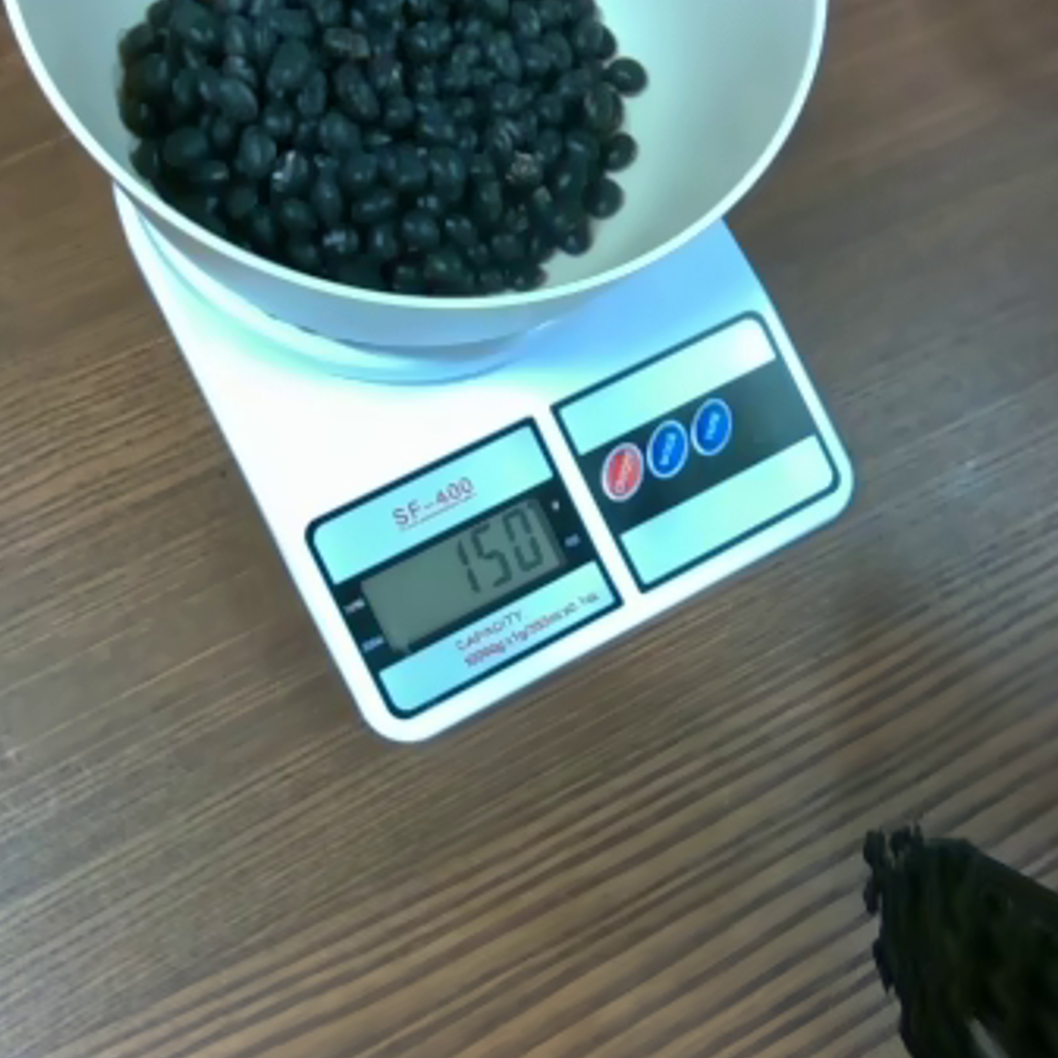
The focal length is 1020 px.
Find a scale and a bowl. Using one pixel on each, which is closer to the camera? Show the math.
Scale: pixel (513, 488), depth ~ 26.8 cm
Bowl: pixel (717, 14), depth ~ 24.3 cm
Compare the depths: 24.3 < 26.8
Closer: bowl
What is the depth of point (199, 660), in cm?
27.0
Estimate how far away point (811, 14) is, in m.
0.21
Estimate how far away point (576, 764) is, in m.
0.28
